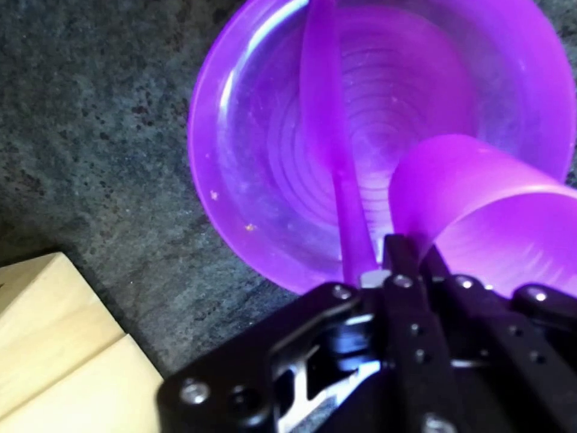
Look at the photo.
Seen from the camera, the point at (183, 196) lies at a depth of 12.3 inches.
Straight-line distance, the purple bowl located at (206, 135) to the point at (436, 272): 5.3 inches.
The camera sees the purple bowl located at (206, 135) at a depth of 8.7 inches.
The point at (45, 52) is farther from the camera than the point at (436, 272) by 5.4 inches.
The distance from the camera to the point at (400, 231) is 6.8 inches.
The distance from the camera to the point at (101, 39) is 10.4 inches.
